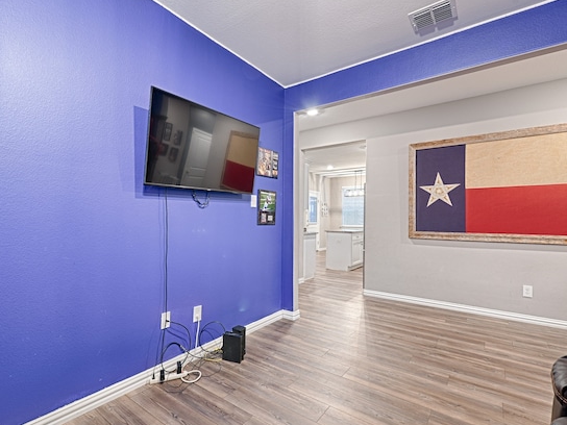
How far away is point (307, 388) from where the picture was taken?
2026mm

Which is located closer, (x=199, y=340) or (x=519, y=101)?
(x=199, y=340)

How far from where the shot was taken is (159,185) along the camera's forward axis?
2.05 m

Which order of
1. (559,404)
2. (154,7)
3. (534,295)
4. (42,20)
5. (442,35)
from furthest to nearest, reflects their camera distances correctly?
(534,295), (442,35), (154,7), (42,20), (559,404)

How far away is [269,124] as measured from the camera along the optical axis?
320cm

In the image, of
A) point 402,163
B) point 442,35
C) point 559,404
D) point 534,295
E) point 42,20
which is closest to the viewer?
point 559,404

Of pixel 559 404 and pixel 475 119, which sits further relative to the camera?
pixel 475 119

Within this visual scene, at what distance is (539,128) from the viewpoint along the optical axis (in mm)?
3325

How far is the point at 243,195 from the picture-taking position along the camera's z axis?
9.37 feet

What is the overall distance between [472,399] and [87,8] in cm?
347

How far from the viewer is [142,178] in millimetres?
1985

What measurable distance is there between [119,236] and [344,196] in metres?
8.55

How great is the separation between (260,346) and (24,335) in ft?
5.75

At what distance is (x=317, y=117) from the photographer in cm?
446

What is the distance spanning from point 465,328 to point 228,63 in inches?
145

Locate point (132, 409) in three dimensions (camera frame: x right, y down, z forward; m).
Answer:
(-0.93, 1.22, 1.75)

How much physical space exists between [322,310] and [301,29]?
3115mm

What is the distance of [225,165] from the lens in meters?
2.47

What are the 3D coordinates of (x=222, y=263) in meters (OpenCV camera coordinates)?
(-0.56, 0.46, 2.63)

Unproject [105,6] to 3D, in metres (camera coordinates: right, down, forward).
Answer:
(-1.13, -1.31, 1.79)

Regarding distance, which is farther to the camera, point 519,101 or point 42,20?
point 519,101

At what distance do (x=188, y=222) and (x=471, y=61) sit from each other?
2.63m

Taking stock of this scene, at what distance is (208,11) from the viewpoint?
2179 millimetres
